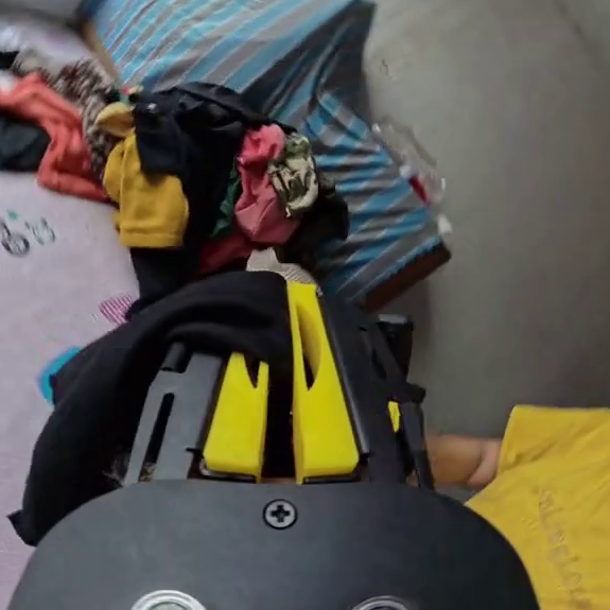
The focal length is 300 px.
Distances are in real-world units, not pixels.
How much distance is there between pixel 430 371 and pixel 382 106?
2.11m

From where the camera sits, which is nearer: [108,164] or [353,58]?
[108,164]

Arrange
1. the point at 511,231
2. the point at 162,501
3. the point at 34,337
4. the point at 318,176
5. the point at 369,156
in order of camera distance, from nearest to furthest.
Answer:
the point at 162,501 < the point at 34,337 < the point at 318,176 < the point at 369,156 < the point at 511,231

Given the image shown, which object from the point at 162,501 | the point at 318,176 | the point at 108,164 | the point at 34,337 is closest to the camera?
the point at 162,501

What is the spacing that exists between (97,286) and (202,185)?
39.7 centimetres

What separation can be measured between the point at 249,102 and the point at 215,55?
10.85 inches

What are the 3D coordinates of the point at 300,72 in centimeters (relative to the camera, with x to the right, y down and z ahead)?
(0.8, -102.0, 106.9)

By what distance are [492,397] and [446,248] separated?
1944 mm

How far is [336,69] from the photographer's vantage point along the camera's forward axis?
109.0 centimetres

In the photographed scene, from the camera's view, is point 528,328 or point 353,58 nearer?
point 353,58

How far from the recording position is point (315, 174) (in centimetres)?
89.2

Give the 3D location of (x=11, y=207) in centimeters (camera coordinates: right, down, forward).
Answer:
(-68.1, -22.3, 44.8)

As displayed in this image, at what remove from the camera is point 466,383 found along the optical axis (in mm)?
2422

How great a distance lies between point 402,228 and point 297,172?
2.241 feet

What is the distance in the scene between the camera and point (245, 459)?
0.208 feet

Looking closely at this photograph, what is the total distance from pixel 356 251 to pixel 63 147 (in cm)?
128.7

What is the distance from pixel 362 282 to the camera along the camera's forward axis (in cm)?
151.5

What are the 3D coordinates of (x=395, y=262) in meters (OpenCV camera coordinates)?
(0.451, -0.206, 1.437)

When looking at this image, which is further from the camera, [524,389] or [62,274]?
[524,389]

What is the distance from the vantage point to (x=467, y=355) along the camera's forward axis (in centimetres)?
232.8

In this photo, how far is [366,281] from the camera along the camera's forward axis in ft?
4.94

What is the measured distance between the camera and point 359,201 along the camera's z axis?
1336 millimetres

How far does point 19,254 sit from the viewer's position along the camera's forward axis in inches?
17.18
